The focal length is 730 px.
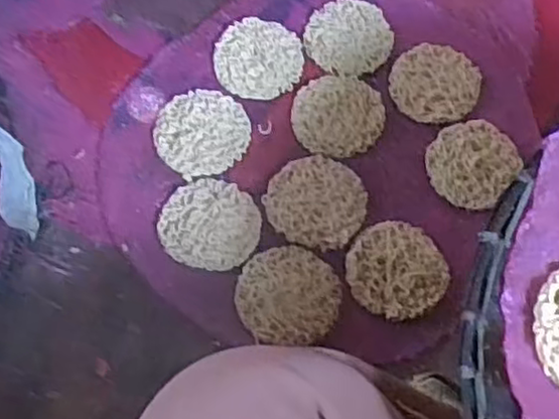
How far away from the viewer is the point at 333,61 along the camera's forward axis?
0.614 m

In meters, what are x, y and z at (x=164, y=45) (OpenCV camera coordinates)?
(-0.098, -0.139, 0.620)

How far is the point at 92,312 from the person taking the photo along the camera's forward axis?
550 millimetres

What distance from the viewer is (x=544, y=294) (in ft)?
1.100

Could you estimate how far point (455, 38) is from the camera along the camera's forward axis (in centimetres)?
64.0

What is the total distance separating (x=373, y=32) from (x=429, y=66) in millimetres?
57

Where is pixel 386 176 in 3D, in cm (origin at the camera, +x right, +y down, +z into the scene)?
(8.5, -2.6, 58.2)

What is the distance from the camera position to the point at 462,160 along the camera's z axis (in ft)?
1.913

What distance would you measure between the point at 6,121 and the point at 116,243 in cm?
12.3

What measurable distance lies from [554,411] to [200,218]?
0.311 meters

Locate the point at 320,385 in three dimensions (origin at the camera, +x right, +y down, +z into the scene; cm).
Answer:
(1.9, 8.3, 34.3)

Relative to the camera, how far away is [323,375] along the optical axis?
1.157ft

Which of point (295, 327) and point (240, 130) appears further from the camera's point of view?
point (240, 130)

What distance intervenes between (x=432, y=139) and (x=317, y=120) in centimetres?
9.5

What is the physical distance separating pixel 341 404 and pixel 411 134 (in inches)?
12.16

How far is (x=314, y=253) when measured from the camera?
557 millimetres

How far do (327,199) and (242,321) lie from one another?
11.5 cm

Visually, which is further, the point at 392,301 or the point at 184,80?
the point at 184,80

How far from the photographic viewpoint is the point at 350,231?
563 mm

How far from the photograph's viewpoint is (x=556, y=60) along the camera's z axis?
63.8cm

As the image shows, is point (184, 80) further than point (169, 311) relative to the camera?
Yes
